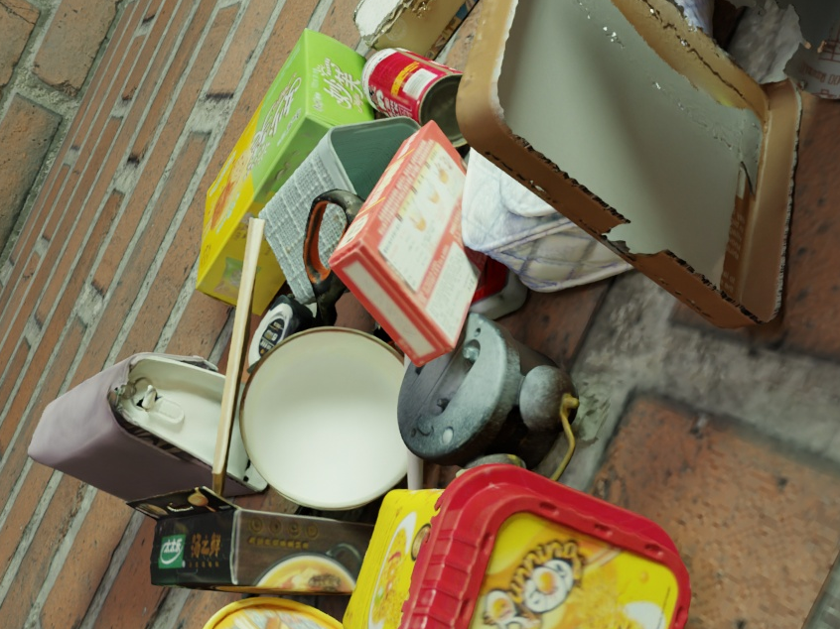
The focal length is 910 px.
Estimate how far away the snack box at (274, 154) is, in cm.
81.7
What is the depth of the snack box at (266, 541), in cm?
55.8
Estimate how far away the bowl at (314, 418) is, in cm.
57.5
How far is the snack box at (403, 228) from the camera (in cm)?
50.6
